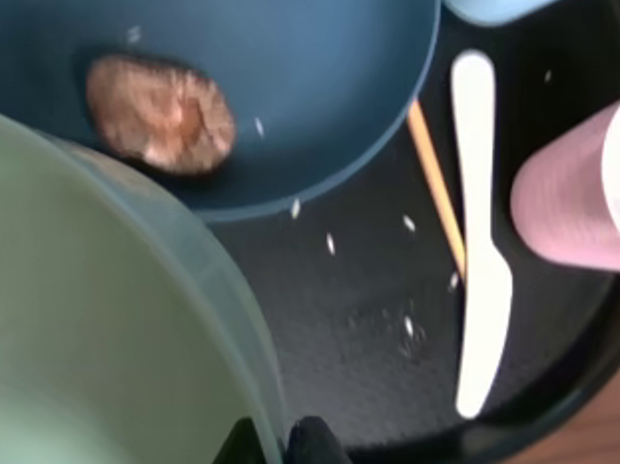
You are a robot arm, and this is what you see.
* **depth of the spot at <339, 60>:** 299mm
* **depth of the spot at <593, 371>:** 307mm
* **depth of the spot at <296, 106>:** 297mm
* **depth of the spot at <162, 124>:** 262mm
